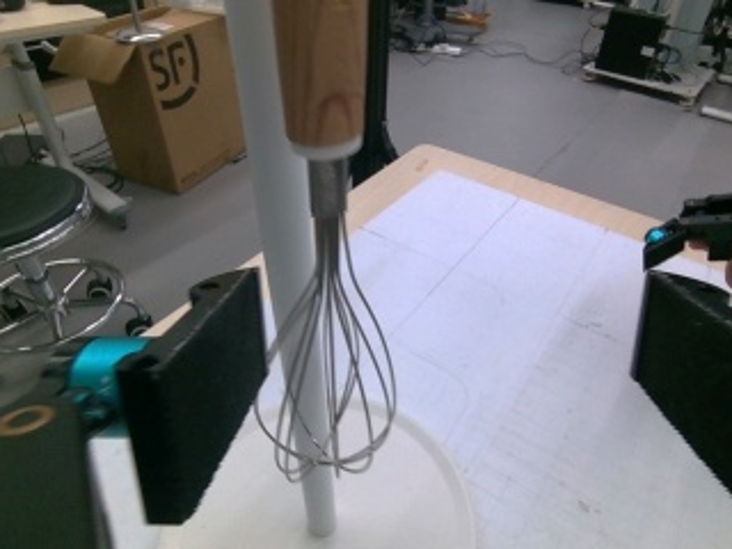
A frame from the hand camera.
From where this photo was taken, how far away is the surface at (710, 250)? 378 millimeters.
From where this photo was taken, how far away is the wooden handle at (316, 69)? 112 millimeters.
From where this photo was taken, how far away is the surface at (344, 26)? 108 millimeters.
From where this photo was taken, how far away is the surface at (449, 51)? 3330 millimeters.
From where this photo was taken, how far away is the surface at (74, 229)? 1033 millimeters.
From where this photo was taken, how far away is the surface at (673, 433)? 403 millimeters.
